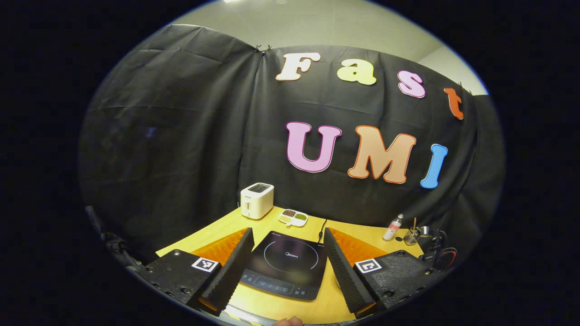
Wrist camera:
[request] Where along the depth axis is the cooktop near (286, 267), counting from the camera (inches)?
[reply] 15 inches
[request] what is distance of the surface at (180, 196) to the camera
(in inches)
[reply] 23 inches
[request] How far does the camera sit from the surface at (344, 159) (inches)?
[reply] 28 inches
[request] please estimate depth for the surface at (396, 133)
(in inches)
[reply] 23 inches
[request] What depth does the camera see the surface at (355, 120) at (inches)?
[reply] 26 inches
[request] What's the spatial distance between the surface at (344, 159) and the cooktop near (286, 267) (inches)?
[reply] 24 inches
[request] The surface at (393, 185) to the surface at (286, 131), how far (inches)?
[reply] 27 inches
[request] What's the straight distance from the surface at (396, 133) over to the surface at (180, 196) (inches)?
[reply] 47 inches
